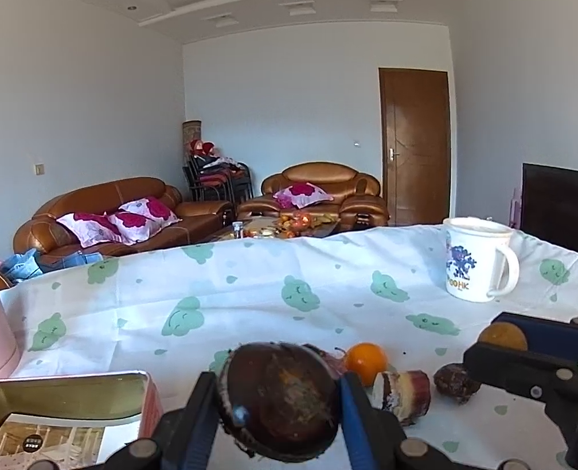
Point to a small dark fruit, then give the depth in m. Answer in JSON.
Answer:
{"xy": [458, 384], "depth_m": 0.220}

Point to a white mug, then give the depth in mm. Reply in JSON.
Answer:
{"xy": [478, 259], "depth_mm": 393}

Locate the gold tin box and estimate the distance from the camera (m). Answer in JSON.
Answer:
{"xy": [59, 388], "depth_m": 0.197}

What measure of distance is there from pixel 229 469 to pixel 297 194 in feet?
11.439

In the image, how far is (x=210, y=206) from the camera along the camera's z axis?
3602 millimetres

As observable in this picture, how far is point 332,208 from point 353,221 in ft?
0.861

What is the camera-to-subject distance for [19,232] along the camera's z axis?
80.59 inches

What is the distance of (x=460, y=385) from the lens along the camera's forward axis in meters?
0.219

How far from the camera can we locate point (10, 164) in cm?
202.4

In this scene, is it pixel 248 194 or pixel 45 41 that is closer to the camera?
pixel 45 41

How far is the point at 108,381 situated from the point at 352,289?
326 mm

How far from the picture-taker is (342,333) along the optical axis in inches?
13.34

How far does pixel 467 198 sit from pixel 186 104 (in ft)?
12.590

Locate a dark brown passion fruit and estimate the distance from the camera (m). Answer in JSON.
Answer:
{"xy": [280, 408], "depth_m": 0.091}

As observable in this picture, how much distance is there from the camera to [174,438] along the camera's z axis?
0.239 feet

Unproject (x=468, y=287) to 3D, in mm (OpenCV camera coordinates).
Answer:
(233, 60, 409)

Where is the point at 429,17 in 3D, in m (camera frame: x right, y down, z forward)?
(1.716, -2.779, 3.510)

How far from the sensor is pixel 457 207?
13.292ft

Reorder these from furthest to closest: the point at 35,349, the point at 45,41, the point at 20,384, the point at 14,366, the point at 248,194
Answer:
1. the point at 248,194
2. the point at 45,41
3. the point at 35,349
4. the point at 14,366
5. the point at 20,384

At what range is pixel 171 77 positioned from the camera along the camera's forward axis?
4.203 m

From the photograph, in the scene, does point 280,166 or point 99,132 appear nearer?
point 99,132
